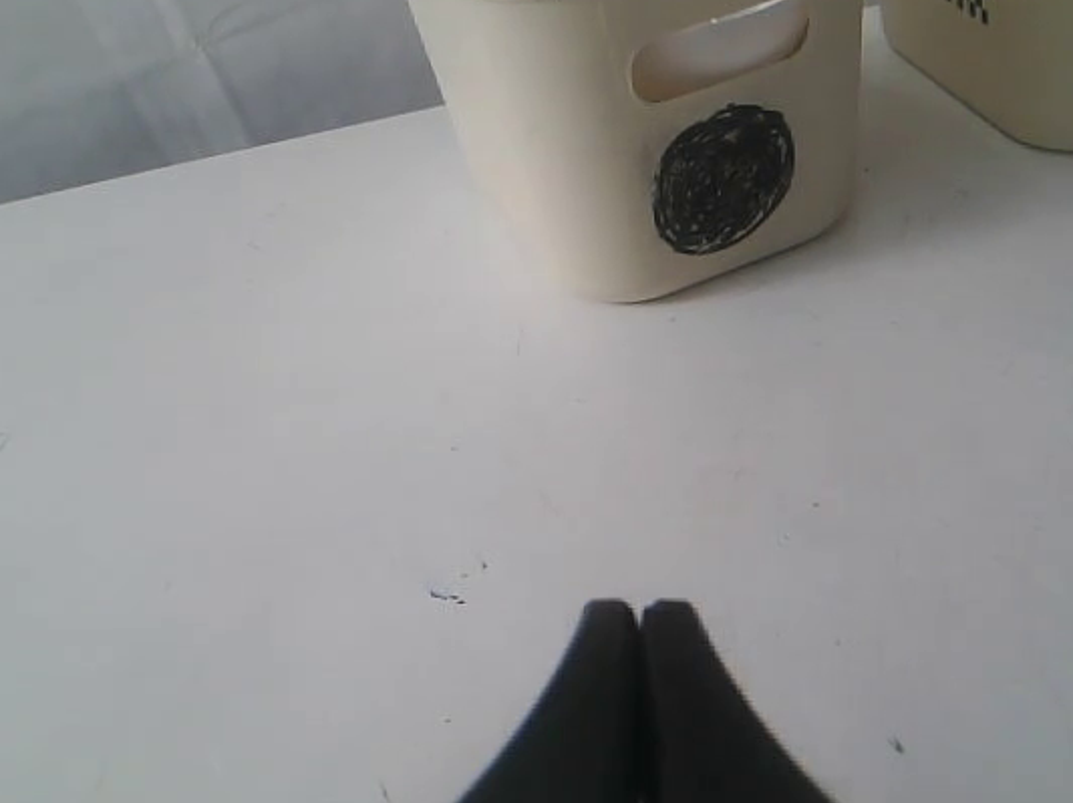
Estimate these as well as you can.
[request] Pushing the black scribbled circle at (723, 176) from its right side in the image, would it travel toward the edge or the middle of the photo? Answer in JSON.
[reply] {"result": "the middle"}
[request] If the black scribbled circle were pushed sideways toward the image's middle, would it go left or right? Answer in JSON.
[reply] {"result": "left"}
